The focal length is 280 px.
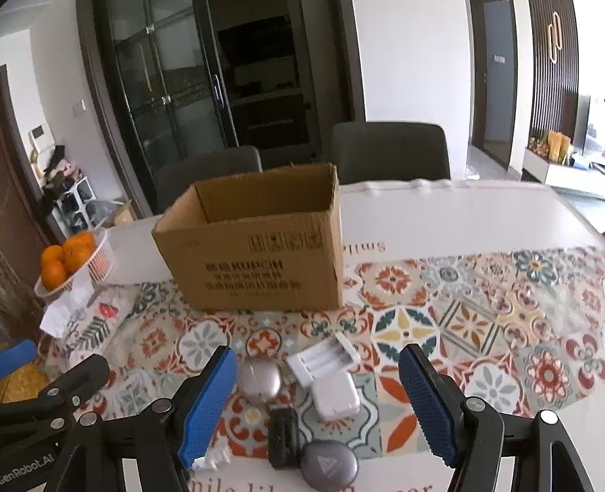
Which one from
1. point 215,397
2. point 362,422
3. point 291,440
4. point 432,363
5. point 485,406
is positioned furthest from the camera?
point 432,363

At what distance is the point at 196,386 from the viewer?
7.9 cm

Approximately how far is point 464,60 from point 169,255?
1.581 m

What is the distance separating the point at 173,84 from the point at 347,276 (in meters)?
1.588

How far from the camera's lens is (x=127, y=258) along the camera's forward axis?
0.592m

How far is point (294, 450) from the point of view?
0.209 metres

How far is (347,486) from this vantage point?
17.4 centimetres

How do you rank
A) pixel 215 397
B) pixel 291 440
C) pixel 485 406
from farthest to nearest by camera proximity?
pixel 291 440, pixel 215 397, pixel 485 406

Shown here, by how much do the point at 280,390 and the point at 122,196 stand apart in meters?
1.911

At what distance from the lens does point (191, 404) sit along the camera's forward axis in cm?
7.0

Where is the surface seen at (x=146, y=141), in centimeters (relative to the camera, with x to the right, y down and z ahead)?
(-101.9, -71.0, 152.0)

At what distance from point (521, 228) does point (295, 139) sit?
3103 millimetres

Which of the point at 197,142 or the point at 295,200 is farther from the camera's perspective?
the point at 197,142

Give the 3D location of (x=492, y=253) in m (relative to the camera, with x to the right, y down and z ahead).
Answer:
(0.330, 0.004, 0.402)

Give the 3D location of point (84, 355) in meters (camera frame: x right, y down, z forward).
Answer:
(-0.354, 0.160, 0.315)

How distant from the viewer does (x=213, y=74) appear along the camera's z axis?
1271 mm

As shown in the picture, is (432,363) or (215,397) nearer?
(215,397)

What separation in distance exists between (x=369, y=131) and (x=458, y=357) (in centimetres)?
70.1

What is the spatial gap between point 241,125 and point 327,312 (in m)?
3.299

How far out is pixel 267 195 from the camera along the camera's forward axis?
1.412 ft

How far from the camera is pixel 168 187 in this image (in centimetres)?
77.7

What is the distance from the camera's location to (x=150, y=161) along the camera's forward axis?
5.295 feet

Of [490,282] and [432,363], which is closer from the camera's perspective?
[432,363]
